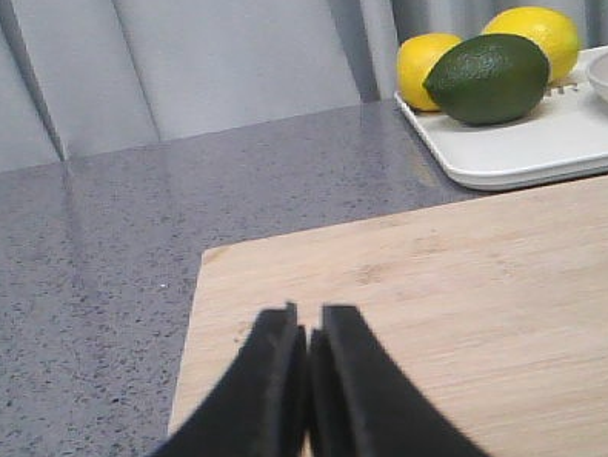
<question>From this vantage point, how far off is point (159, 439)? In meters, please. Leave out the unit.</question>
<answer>0.274</answer>
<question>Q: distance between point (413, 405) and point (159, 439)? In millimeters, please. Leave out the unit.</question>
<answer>208</answer>
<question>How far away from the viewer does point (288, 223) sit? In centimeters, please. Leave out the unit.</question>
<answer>43.8</answer>
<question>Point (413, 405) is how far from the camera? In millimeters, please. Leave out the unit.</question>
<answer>84</answer>
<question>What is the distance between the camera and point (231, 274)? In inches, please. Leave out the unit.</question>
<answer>13.8</answer>
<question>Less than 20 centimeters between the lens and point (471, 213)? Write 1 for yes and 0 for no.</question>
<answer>0</answer>
